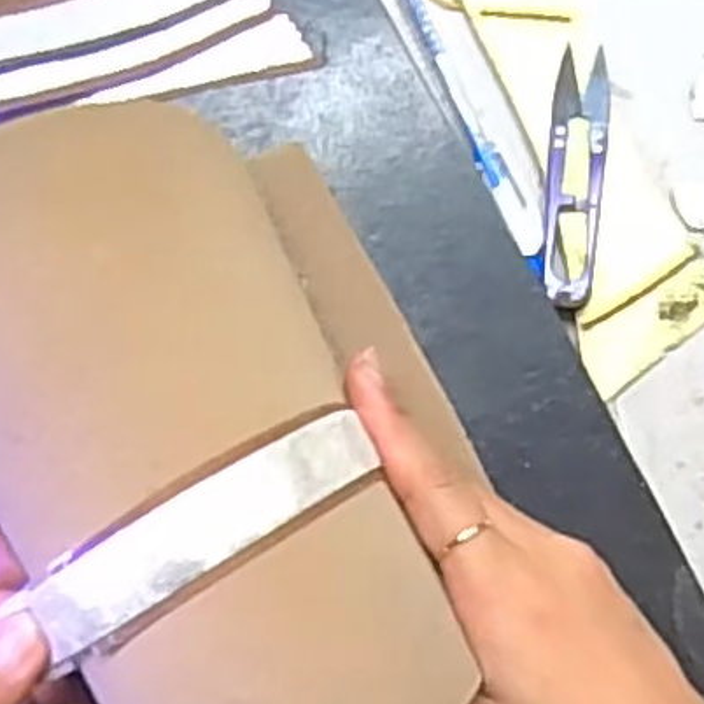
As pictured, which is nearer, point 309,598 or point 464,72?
point 309,598

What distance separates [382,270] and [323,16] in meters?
0.10

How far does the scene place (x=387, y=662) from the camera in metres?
0.27

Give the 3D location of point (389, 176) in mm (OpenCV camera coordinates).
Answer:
(14, -63, 391)

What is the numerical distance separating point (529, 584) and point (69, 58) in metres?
0.24

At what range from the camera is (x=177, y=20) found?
39.2 cm

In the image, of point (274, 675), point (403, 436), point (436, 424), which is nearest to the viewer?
point (274, 675)

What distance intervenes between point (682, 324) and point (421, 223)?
106 millimetres

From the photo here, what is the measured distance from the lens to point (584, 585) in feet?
1.01

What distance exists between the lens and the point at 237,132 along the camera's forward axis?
398mm

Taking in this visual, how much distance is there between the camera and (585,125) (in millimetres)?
402

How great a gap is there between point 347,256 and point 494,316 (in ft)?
0.18

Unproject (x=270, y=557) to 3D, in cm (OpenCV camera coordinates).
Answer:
(-1.9, 4.8, 26.1)

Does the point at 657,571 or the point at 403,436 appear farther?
the point at 657,571

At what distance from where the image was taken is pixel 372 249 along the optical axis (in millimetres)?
390

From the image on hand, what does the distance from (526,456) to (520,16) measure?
168 millimetres

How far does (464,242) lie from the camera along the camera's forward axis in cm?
38.9

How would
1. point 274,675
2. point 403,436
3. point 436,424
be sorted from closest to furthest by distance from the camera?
point 274,675 < point 403,436 < point 436,424

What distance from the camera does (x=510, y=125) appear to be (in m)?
0.41

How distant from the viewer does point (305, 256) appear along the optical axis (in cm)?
37.9

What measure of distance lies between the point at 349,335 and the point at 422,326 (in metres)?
0.03

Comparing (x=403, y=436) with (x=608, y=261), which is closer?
(x=403, y=436)

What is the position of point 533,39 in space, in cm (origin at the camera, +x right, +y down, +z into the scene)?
(6.9, -12.0, 41.0)
